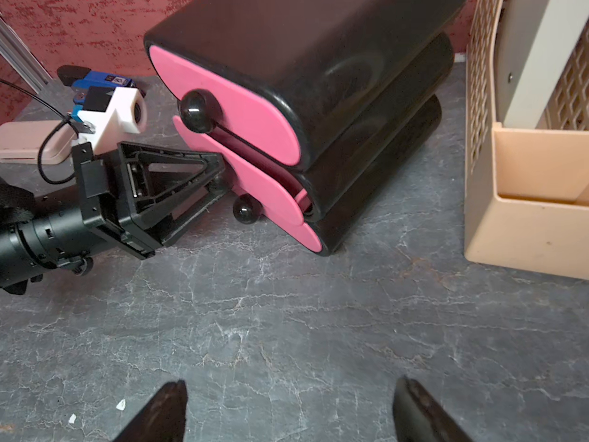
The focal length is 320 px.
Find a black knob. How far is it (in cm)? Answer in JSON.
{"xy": [198, 105], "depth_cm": 22.8}
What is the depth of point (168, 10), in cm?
52.0
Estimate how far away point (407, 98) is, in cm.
26.7
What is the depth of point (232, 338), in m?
0.299
